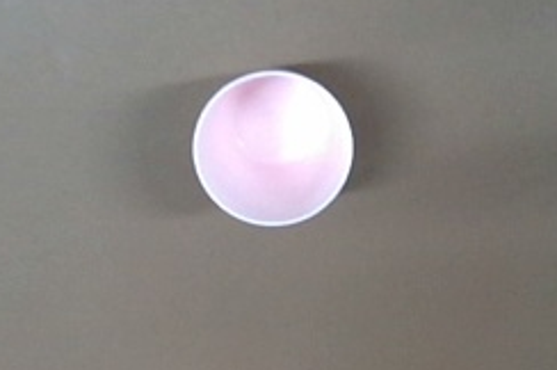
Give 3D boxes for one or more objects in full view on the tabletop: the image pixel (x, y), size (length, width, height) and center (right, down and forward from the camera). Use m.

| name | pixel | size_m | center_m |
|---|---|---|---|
| pink cup | [270, 147] | [0.082, 0.068, 0.062] | [-0.002, -0.021, 0.481] |

